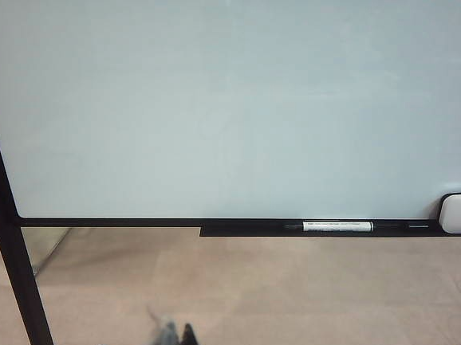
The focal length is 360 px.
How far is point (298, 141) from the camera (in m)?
0.523
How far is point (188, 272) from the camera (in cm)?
154.1
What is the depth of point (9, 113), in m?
0.514
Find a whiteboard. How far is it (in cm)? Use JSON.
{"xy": [135, 107], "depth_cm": 50.6}
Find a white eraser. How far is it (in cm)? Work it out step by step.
Position in the image: (449, 219)
Opposite edges: (449, 195), (449, 233)
Size in the image = 233 - 195 = 38 px
Real size ≈ 5.9 cm
Depth = focal length * real size / size in the image = 360 * 5.9 / 38 = 55.9 cm
